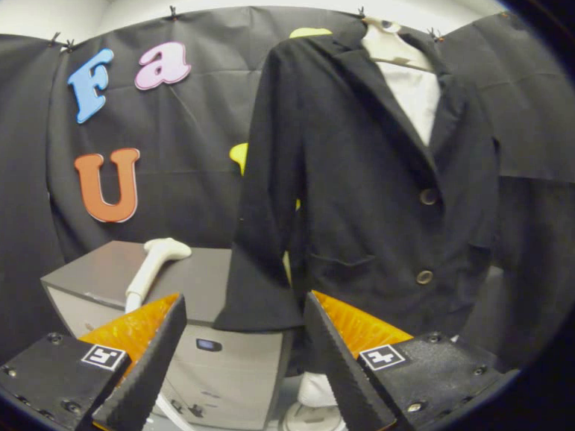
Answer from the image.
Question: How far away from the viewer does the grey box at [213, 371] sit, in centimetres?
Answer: 34.1 cm

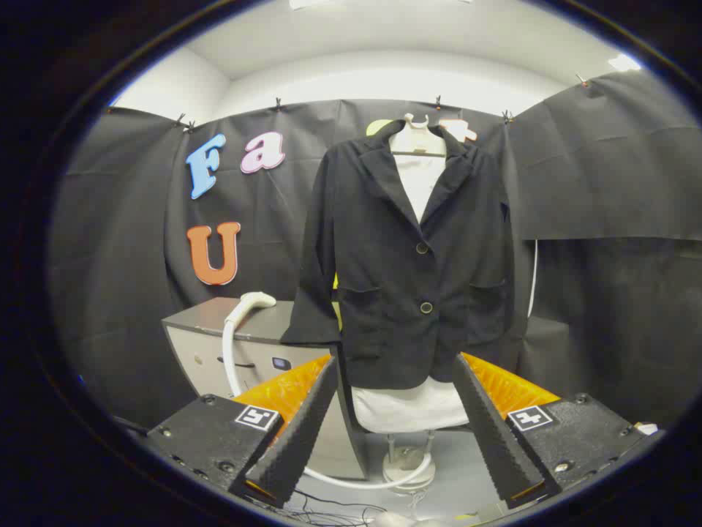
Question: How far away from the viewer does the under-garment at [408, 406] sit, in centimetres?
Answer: 40.4 cm

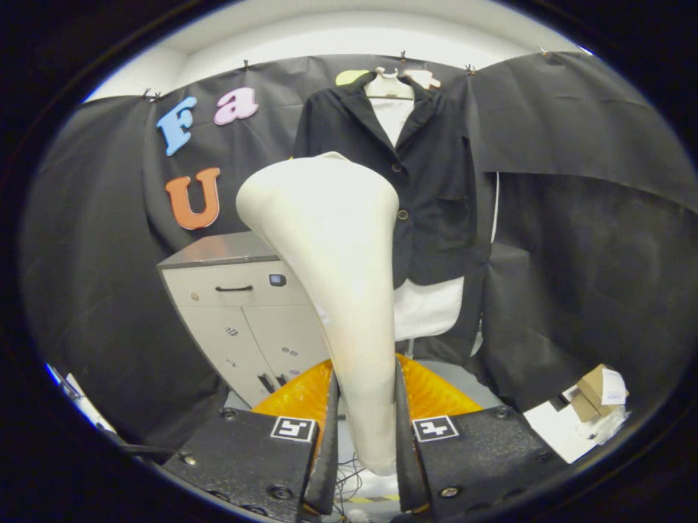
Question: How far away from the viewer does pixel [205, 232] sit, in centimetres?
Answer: 71.8 cm

